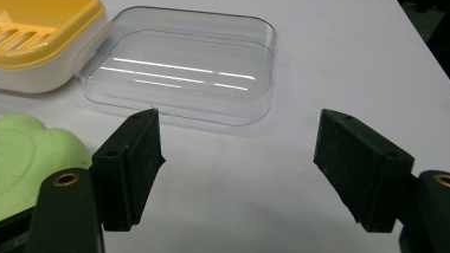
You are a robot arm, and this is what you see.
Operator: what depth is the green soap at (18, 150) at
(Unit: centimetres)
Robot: Depth: 10 cm.
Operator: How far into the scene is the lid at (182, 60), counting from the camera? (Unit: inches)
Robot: Looks like 8 in.
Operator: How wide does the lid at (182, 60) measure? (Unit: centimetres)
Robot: It's about 13 cm across.
